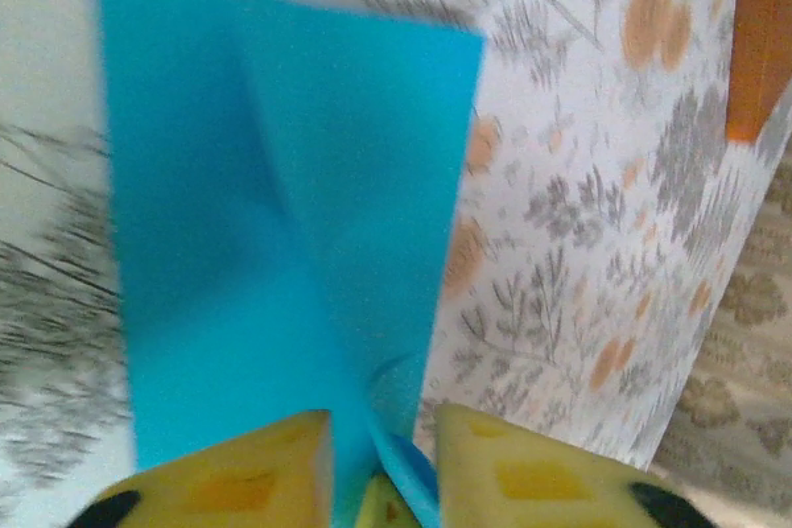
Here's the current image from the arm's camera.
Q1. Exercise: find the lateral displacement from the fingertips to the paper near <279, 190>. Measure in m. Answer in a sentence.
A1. The off-center distance of the paper near <279, 190> from the gripper centerline is 0.023 m left.

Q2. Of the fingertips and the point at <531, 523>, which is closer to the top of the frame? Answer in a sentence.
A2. The fingertips are nearer the top of the frame than the point at <531, 523>.

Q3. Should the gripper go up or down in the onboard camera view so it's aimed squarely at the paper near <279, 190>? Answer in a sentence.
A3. In the wrist camera image, pointing straight at the paper near <279, 190> requires the gripper to move up.

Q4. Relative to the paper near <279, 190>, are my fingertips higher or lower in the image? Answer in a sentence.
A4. In the image, the fingertips appear lower than the paper near <279, 190>.

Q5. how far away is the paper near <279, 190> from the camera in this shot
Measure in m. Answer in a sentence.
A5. The distance between the lens and the paper near <279, 190> is 0.112 m.

